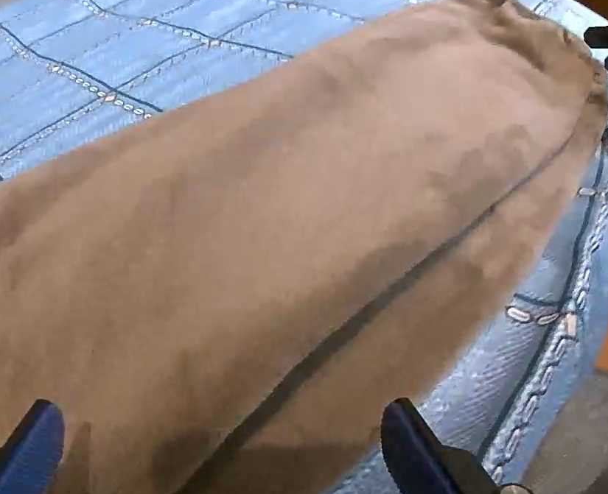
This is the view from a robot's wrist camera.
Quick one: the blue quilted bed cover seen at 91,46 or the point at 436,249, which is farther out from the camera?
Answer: My answer is the blue quilted bed cover seen at 91,46.
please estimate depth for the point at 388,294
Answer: 18.6 cm or so.
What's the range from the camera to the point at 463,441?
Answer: That's 14.8 cm.
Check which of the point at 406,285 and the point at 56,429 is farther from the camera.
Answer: The farther one is the point at 406,285.
